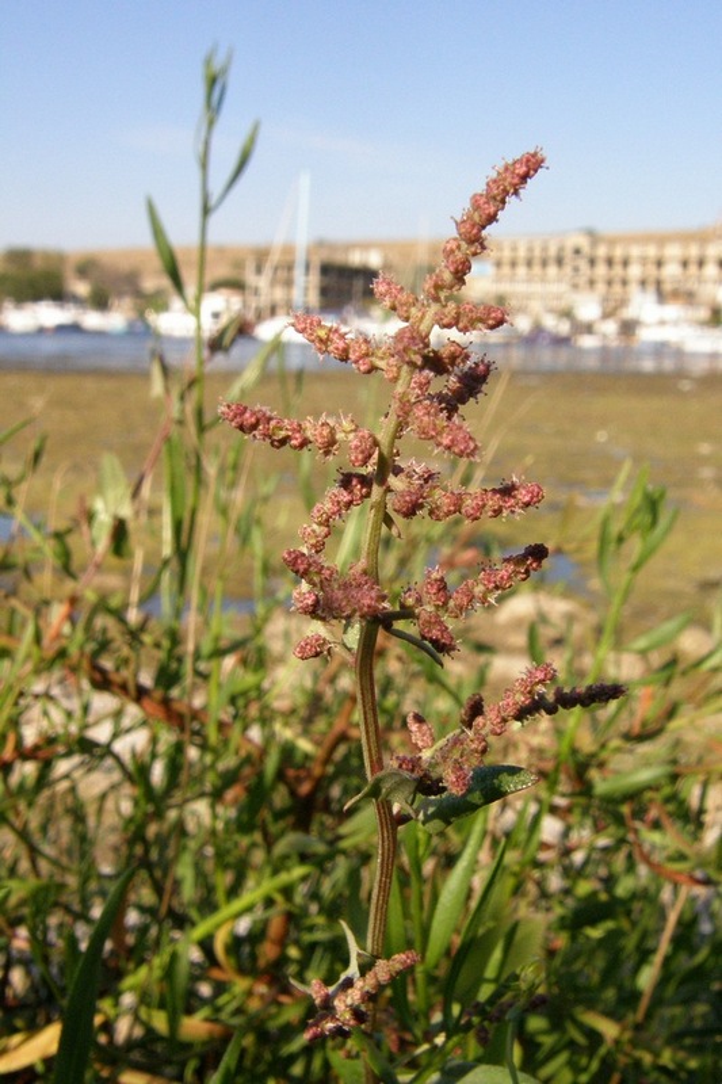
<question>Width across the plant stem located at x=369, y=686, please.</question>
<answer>0.3 cm</answer>
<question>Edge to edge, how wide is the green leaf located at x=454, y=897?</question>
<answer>0.7 cm</answer>
